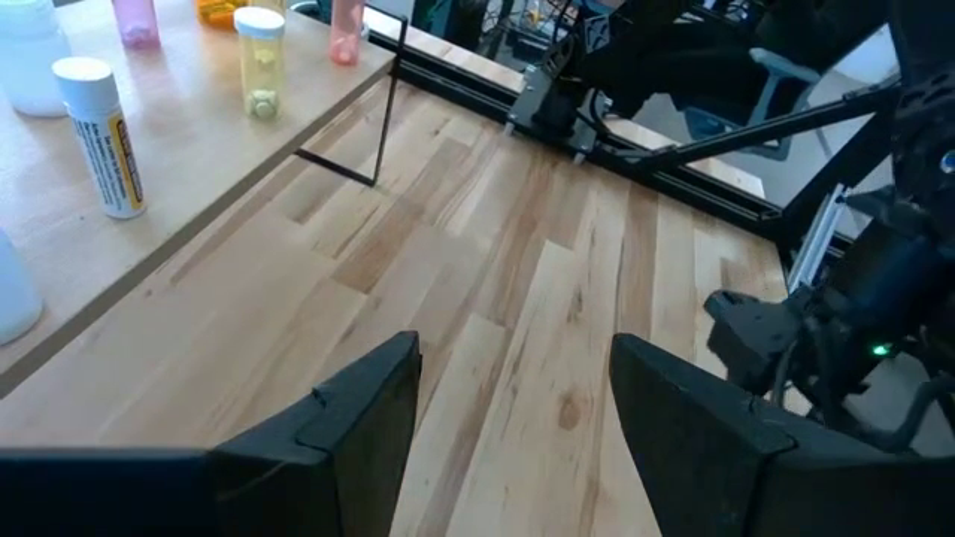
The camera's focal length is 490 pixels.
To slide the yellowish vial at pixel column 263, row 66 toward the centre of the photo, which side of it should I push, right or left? left
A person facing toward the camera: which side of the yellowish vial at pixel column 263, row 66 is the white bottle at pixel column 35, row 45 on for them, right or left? right
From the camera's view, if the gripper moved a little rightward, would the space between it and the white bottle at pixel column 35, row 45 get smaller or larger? larger
